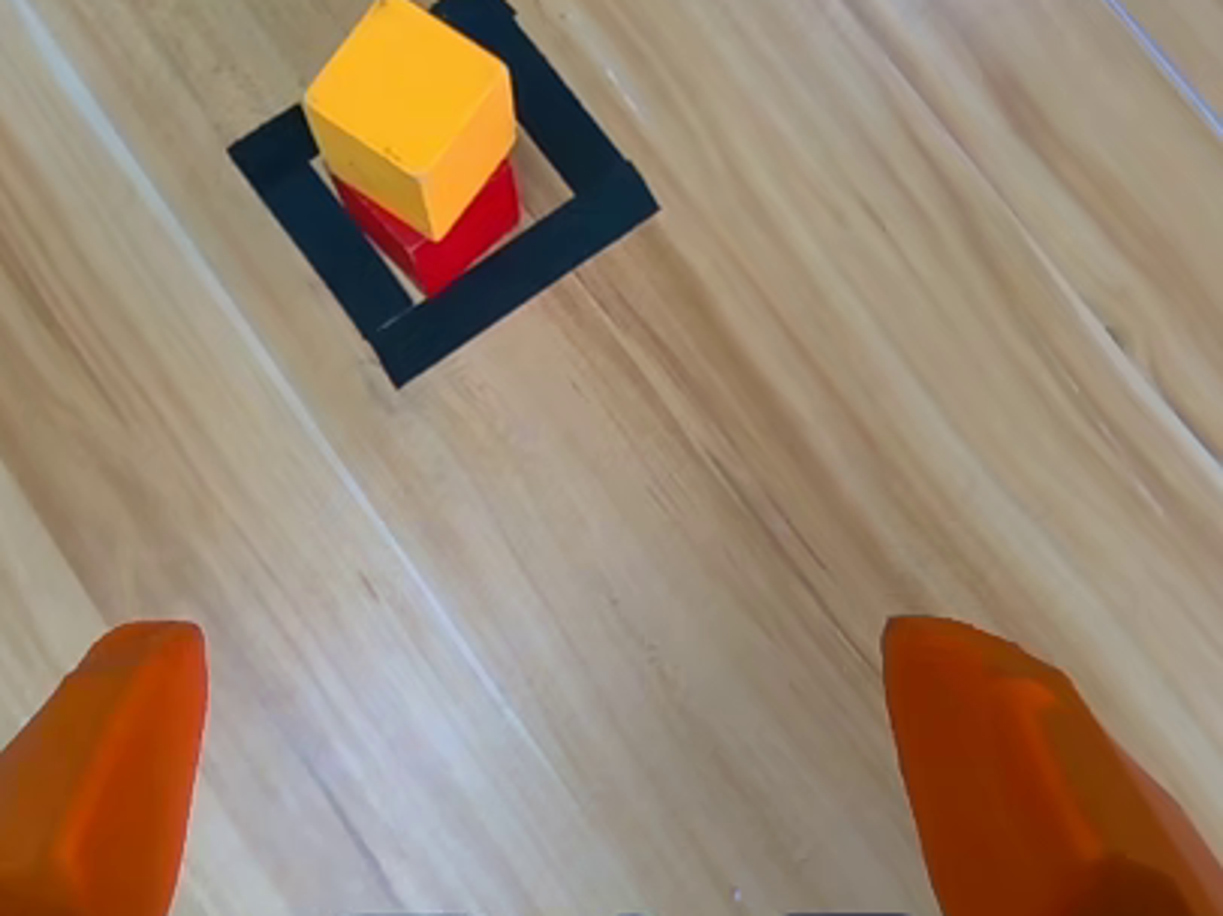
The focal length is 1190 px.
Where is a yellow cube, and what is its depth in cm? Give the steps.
Location: (411, 109)
Opposite edges: (332, 60), (495, 169)
Apparent span = √((495 - 332)² + (169 - 60)²) = 196 px
Real span ≈ 5.2 cm
Depth = focal length · real span / apparent span = 1190 · 5.2 / 196 = 31.6 cm
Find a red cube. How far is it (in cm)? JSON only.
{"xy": [429, 260], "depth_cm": 35.7}
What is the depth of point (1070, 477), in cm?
35.8
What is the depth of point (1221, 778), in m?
0.35
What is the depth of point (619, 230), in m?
0.38
